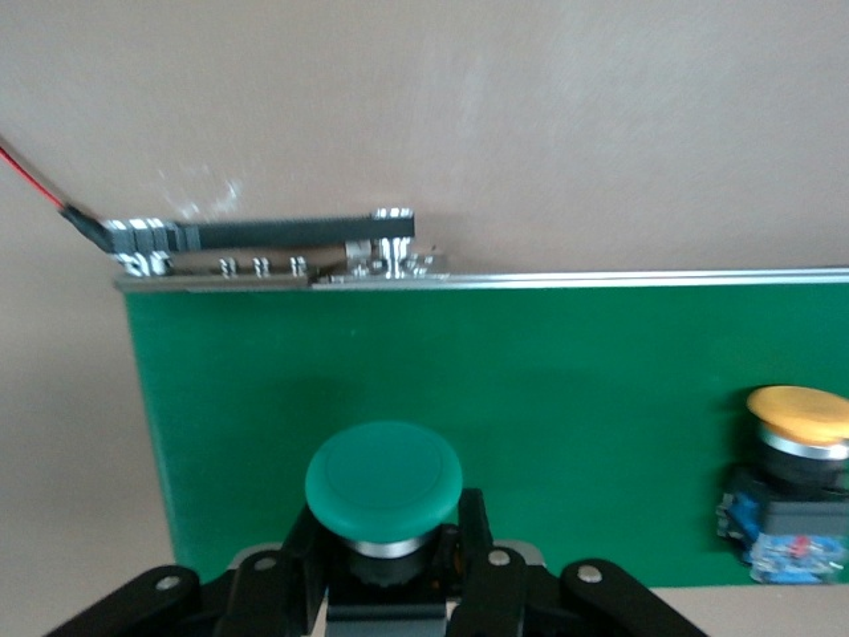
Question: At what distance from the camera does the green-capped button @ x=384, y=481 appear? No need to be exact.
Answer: That's 13 cm.

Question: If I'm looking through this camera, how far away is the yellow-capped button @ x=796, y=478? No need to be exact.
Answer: 21 cm or so.

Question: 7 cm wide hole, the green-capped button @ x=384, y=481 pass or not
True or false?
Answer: true

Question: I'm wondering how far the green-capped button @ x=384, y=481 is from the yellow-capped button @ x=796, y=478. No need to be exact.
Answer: Looks like 18 cm.

